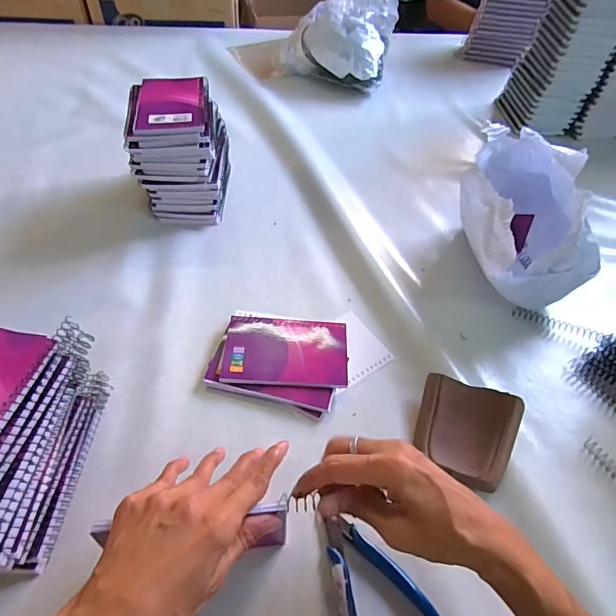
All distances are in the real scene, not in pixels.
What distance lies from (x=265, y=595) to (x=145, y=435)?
173 millimetres

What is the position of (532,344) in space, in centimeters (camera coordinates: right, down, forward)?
(26.4, 4.2, 51.6)

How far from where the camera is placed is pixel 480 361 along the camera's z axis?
49.7 centimetres

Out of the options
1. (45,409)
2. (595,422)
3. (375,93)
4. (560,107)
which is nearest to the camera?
(45,409)

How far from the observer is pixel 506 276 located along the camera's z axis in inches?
18.64

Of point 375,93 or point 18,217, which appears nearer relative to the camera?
point 18,217

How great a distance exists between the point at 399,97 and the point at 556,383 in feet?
2.21

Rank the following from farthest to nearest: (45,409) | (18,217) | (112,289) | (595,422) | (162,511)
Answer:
(18,217) > (112,289) > (595,422) > (45,409) > (162,511)

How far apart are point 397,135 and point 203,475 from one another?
2.288 feet

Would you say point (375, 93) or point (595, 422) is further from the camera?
point (375, 93)

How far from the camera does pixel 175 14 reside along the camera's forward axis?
105.6 cm

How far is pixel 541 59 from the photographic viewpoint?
756 millimetres

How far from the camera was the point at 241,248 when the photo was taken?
0.59 meters

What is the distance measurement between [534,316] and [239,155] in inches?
19.66

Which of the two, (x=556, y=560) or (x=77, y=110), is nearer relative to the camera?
(x=556, y=560)

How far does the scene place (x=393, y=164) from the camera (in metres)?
0.76

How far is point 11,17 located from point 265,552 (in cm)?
134.2

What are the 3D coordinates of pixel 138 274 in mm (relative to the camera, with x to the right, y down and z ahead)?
(-212, -43, 548)

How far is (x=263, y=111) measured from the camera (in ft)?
2.63

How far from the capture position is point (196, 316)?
507 millimetres

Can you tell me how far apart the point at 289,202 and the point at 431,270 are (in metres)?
0.23

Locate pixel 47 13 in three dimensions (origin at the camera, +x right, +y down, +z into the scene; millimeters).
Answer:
(-629, -713, 1030)

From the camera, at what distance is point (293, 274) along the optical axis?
1.859 ft
